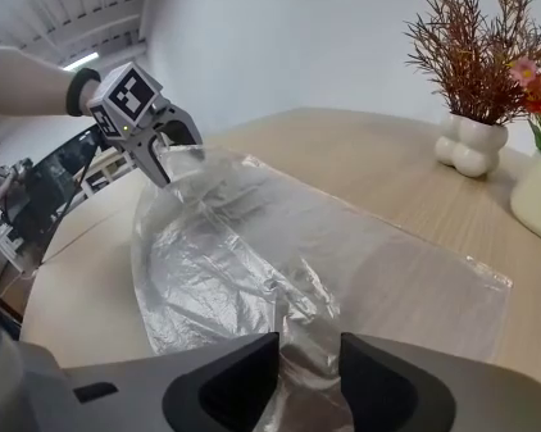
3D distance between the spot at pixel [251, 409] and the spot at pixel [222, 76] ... 174.3 centimeters
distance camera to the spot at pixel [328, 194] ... 22.2 centimeters
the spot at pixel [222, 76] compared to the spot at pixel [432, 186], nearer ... the spot at pixel [432, 186]
